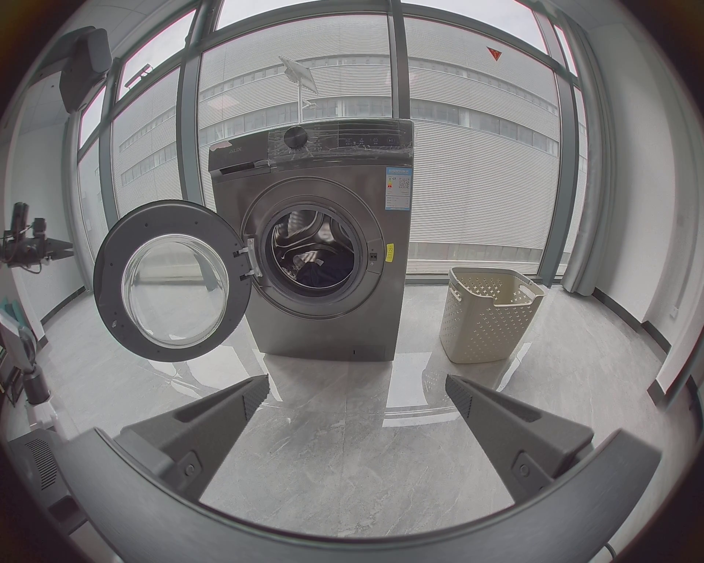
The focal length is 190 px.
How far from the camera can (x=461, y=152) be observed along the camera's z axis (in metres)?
0.963

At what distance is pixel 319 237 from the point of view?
580 millimetres

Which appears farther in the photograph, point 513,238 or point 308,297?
point 513,238

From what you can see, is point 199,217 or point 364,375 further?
point 364,375

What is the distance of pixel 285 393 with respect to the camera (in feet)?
2.046

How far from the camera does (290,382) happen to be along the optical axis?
667mm

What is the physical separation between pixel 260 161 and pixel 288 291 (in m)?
0.405

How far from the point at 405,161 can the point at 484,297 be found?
48.1 cm

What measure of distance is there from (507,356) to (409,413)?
538mm

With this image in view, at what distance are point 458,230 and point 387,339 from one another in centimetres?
100.0

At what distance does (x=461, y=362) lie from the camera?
27.79 inches

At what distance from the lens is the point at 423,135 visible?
36.73 inches

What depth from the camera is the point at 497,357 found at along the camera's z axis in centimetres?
67.6

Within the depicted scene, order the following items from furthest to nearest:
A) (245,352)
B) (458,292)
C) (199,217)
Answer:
(245,352), (458,292), (199,217)

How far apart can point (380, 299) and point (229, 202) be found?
1.832 feet

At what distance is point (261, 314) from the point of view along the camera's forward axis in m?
0.668

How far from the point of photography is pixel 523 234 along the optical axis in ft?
3.910

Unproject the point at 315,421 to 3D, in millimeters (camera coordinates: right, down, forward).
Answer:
(-122, 466, 532)

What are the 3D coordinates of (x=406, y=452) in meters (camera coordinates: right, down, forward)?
(0.157, 0.511, 0.432)

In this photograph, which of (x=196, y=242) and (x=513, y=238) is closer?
(x=196, y=242)

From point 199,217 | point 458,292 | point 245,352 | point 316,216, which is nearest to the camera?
point 199,217

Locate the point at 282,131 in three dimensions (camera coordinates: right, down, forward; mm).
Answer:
(-181, -383, 396)

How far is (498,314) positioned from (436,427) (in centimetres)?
44.2
